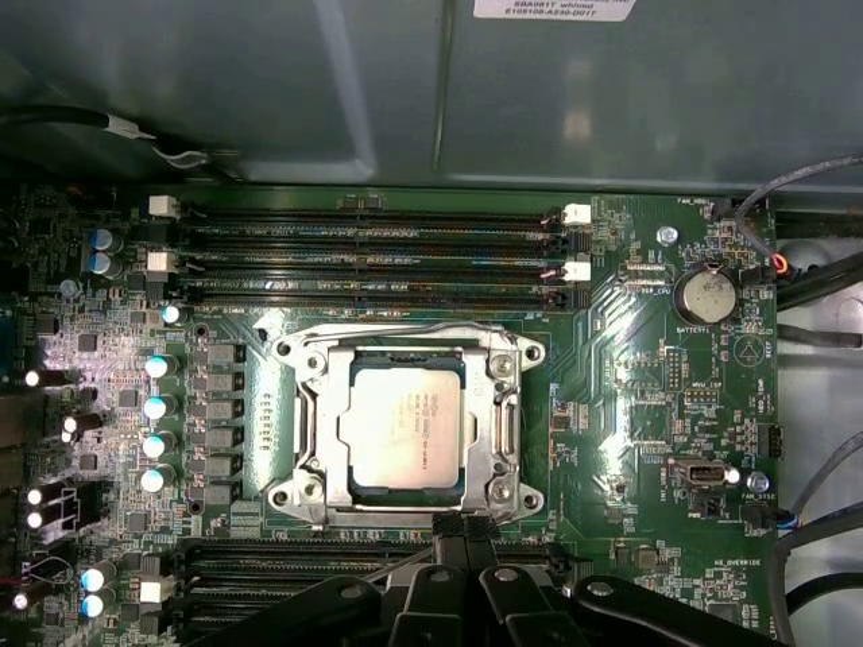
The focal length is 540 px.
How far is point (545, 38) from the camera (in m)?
0.11
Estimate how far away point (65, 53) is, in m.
0.13
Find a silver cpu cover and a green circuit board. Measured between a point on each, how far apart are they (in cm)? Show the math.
Silver cpu cover: at (409, 410), depth ≈ 19.3 cm
Green circuit board: at (637, 387), depth ≈ 20.4 cm
Gap in the image plane ≈ 8.7 cm
Depth gap = 20.4 - 19.3 = 1.1 cm
Straight-line distance = sqrt(gap in the image plane^2 + depth gap^2) = sqrt(8.7^2 + 1.1^2) = 8.8 cm
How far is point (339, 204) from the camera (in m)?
0.20
